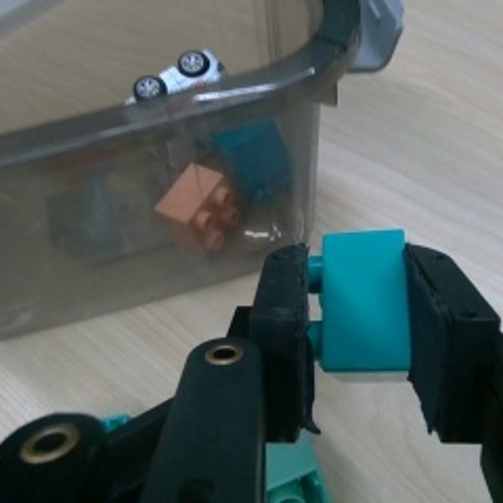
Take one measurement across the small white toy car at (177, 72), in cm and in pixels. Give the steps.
Real span ≈ 4.6 cm
Opposite edges: (134, 84), (219, 61)
Span in the image = √((219 - 134)² + (84 - 61)²) = 88 px
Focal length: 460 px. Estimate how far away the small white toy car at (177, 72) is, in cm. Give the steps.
Distance from the camera = focal length × real span / span in the image = 460 × 4.6 / 88 = 24.0 cm
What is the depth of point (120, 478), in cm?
6.1
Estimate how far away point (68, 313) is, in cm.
21.4
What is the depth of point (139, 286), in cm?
21.1
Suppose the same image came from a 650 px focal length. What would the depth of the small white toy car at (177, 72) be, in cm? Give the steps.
Distance from the camera = focal length × real span / span in the image = 650 × 4.6 / 88 = 34.0 cm
